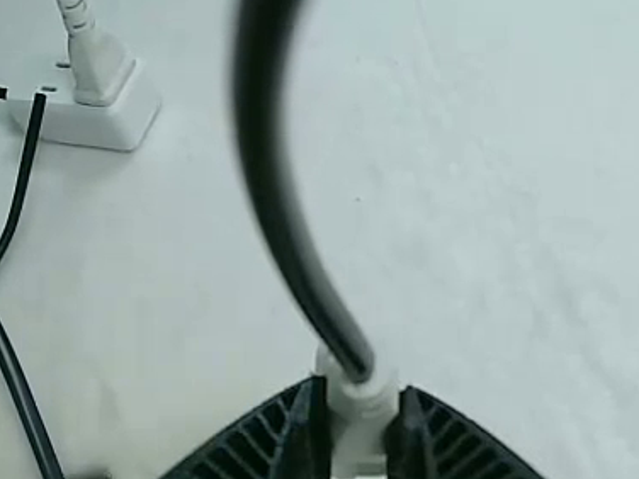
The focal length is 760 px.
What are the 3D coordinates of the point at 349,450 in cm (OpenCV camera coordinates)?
(0.5, 3.7, 13.4)

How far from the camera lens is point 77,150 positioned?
30.6 centimetres

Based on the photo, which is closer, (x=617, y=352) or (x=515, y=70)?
(x=617, y=352)

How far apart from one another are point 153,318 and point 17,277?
5.6 cm

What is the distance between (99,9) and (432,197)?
0.19m

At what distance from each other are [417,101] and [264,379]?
122 millimetres

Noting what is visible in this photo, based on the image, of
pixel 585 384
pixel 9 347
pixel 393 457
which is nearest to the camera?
pixel 393 457

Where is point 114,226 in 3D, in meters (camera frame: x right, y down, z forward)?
(-0.072, -0.004, 0.279)

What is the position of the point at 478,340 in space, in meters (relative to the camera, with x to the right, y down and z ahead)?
(0.047, 0.030, 0.224)

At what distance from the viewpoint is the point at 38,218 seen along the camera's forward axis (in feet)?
0.95

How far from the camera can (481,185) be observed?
0.26 m

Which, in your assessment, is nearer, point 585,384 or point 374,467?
point 374,467

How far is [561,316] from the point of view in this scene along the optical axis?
0.733 feet

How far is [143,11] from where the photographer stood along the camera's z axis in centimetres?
34.9

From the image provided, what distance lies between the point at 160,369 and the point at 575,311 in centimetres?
12.8

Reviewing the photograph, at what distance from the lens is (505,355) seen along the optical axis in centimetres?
22.0

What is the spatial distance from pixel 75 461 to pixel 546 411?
137mm

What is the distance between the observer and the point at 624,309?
221mm

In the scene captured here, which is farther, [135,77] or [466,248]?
[135,77]

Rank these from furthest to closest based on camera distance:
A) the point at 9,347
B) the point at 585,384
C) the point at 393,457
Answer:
the point at 9,347, the point at 585,384, the point at 393,457

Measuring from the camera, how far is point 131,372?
9.52 inches

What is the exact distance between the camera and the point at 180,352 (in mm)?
242

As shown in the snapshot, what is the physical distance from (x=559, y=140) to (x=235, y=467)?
7.65 inches
